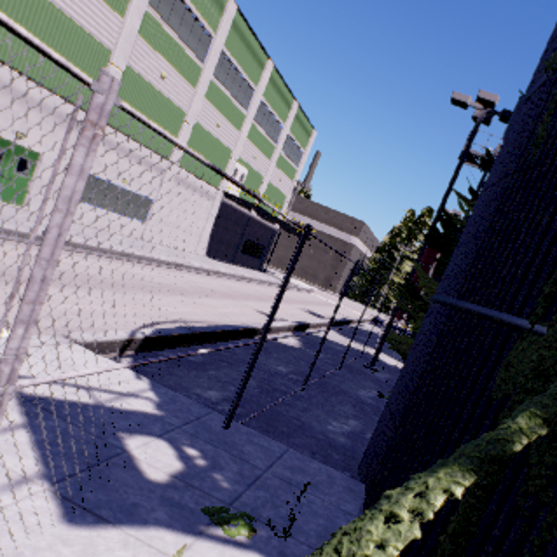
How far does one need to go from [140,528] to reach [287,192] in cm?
5469

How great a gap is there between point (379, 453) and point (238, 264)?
4544 centimetres

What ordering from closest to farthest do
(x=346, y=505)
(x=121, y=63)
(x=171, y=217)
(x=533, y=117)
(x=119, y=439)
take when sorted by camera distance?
(x=119, y=439)
(x=346, y=505)
(x=533, y=117)
(x=121, y=63)
(x=171, y=217)

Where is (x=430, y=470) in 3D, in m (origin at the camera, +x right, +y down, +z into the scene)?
(1.09, 1.39, 3.81)

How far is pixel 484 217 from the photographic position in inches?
290

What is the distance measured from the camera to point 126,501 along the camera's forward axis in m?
4.83

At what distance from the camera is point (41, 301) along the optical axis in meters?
2.98

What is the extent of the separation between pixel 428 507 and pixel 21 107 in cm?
2468

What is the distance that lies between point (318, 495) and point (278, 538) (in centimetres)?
150

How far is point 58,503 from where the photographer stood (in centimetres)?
444

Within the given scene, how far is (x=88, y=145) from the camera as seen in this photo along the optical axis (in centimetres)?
288

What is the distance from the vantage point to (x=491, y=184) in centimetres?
790

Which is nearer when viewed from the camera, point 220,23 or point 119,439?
point 119,439

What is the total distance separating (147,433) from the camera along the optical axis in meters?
6.47

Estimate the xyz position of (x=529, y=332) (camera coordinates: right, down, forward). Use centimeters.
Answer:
(232, 52, 498)

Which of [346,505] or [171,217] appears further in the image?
[171,217]

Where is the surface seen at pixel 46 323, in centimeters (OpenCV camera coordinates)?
(-414, 89, 1028)

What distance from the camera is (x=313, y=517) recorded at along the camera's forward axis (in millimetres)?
5894

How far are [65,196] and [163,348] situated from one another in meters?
9.41

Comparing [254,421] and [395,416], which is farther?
[254,421]

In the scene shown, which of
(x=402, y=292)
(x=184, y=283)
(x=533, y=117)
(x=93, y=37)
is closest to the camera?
(x=533, y=117)

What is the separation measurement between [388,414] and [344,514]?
2060 mm

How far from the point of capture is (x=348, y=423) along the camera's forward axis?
11127mm
